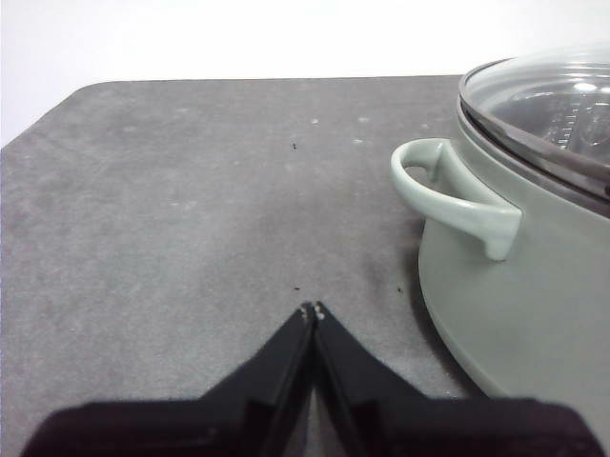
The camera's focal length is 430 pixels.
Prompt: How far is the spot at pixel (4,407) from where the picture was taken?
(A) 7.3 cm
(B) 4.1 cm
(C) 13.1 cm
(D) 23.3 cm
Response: D

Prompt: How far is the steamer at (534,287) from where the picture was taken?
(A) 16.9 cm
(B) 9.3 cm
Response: A

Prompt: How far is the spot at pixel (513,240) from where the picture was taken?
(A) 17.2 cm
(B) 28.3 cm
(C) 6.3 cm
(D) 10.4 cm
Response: A

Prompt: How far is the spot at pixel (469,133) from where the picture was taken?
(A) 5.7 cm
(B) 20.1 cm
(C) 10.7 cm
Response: B

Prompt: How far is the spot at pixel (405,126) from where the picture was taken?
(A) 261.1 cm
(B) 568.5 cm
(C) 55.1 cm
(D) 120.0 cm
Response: C

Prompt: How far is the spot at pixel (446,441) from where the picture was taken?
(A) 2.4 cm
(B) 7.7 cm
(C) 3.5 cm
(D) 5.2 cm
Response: D

